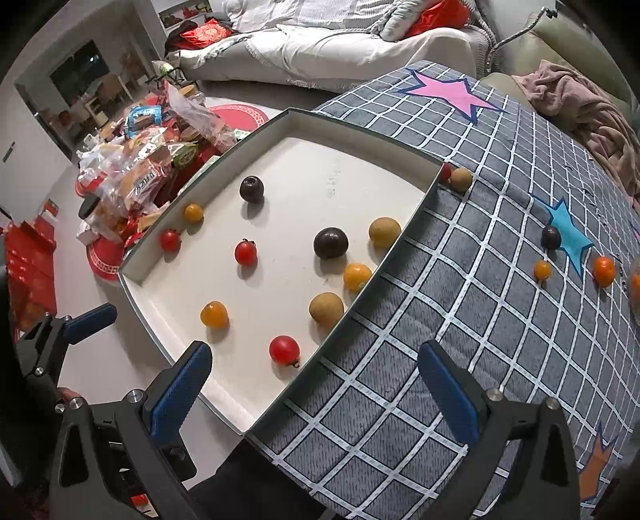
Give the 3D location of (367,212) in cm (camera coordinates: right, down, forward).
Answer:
(5.1, -5.8, 22.4)

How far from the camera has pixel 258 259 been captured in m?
0.218

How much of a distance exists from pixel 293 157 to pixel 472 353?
27.6 centimetres

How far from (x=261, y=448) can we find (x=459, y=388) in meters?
0.157

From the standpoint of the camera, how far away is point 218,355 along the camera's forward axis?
0.188 meters

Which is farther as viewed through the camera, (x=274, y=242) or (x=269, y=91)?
(x=269, y=91)

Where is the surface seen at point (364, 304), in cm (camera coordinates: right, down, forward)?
(4.0, 2.5, 19.3)

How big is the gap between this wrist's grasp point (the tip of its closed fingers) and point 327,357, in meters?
0.058

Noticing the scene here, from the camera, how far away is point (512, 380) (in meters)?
0.143

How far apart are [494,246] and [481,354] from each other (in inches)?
4.21

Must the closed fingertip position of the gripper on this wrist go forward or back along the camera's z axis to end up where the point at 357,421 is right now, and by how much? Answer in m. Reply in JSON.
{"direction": "forward", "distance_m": 0.027}

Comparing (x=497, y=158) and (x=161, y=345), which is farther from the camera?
(x=497, y=158)

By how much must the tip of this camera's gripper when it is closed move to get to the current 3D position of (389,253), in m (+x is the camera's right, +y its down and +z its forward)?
(0.053, -0.051, 0.042)

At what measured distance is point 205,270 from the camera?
0.222m

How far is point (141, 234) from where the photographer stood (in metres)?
0.445

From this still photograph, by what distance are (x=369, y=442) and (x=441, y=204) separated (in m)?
0.228

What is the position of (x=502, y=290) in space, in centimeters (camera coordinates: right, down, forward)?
(17.3, 1.6, 17.7)

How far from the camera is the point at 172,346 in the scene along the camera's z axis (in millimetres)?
185

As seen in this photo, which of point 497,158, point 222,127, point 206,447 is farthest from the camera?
point 206,447

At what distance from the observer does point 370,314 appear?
0.189 metres

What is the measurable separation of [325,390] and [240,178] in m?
0.242

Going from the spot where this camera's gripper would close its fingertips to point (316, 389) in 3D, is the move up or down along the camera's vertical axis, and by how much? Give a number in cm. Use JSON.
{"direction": "down", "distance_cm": 5.0}

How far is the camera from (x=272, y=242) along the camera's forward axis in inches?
8.80

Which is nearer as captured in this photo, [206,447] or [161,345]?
[161,345]

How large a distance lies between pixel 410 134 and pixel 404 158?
8.5 centimetres

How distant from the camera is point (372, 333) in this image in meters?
0.183

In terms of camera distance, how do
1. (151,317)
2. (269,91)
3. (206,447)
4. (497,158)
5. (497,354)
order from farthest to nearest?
(269,91) > (206,447) > (497,158) > (151,317) > (497,354)
